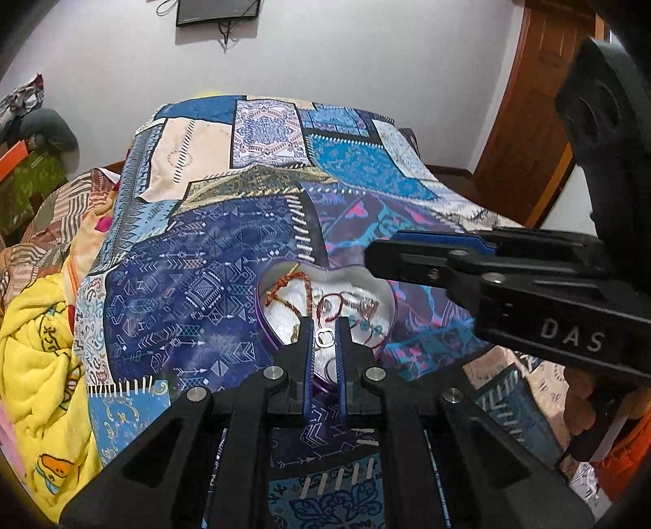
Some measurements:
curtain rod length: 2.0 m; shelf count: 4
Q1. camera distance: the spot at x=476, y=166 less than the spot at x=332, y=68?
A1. nope

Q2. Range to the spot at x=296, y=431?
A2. 12.7 centimeters

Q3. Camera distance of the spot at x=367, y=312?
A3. 17.6 centimeters

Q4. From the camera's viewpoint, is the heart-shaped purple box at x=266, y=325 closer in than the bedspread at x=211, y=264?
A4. yep

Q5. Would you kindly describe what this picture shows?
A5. A black two-fingered gripper is held over a heart-shaped container of jewelry on a blue patchwork-patterned cover, with yellow fabric to the left and a wooden door in the background.

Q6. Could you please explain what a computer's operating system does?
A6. It manages the computer's hardware and lets other programs run on it.

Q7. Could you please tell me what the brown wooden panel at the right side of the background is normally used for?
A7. It is a door, normally used to enter or leave a room and to close it off.

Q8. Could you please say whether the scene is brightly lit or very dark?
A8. Brightly lit

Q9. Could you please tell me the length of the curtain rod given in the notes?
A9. 2.0 m

